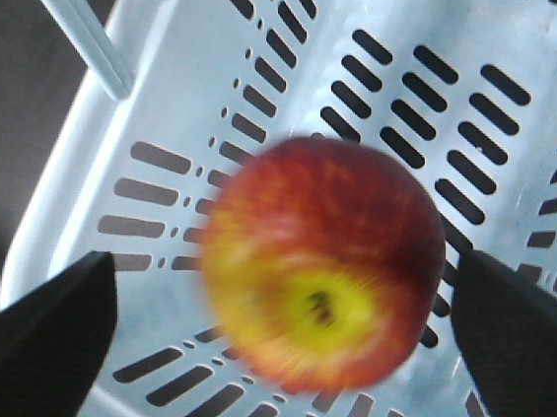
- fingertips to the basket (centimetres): 22.3
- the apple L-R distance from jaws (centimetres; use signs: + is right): 0.7
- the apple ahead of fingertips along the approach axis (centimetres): 0.8
